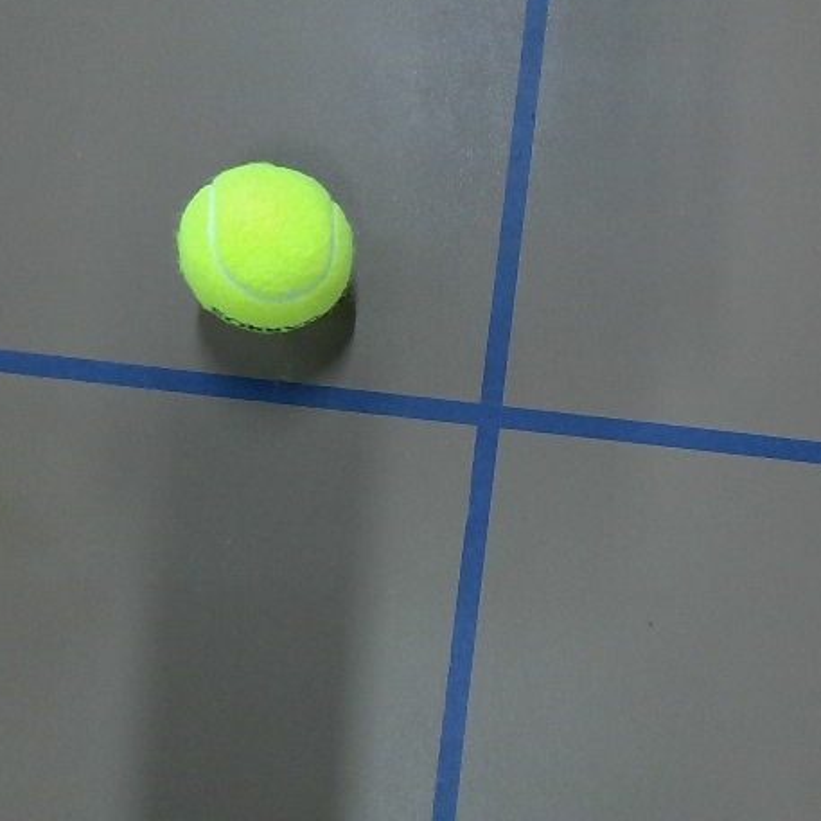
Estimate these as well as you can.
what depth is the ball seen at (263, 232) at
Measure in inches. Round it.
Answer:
12 in.
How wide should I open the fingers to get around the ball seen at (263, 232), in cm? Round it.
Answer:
7 cm.
